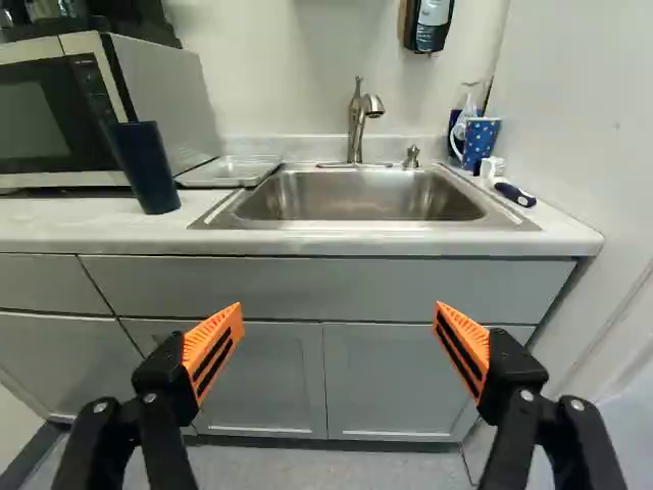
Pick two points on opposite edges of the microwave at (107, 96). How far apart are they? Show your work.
True span ≈ 29.6 cm
Opposite edges: (106, 32), (110, 185)
Span in the image = sqrt((110 - 106)^2 + (185 - 32)^2) = 153 px
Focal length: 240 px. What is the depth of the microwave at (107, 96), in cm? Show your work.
Distance from the camera = focal length * true span / span in the image = 240 * 29.6 / 153 = 46.4 cm
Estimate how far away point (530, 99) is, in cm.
56.1
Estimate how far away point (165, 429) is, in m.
0.091
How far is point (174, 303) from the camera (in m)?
0.496
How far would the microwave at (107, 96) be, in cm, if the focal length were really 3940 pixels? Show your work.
Distance from the camera = focal length * true span / span in the image = 3940 * 29.6 / 153 = 762.2 cm
